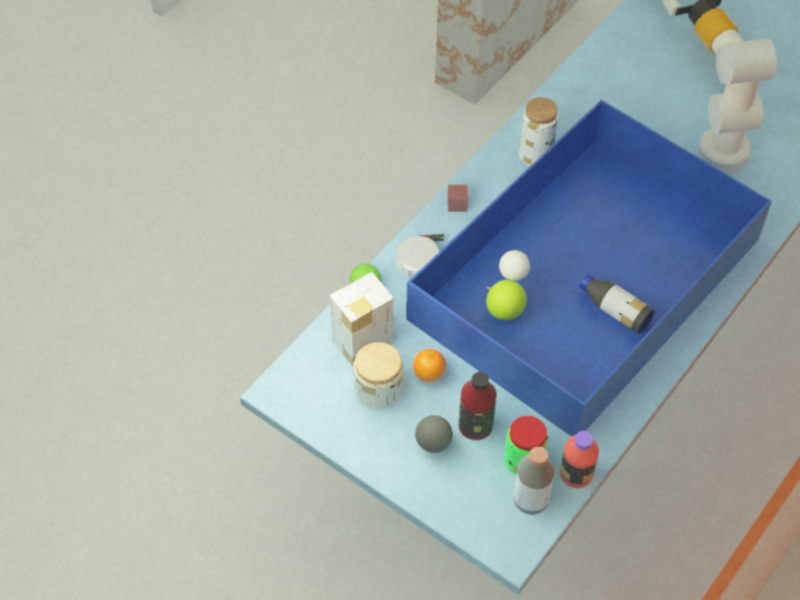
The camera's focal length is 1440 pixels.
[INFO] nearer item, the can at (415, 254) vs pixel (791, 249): the can at (415, 254)
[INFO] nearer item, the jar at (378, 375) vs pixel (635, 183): the jar at (378, 375)
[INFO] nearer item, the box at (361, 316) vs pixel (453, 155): the box at (361, 316)
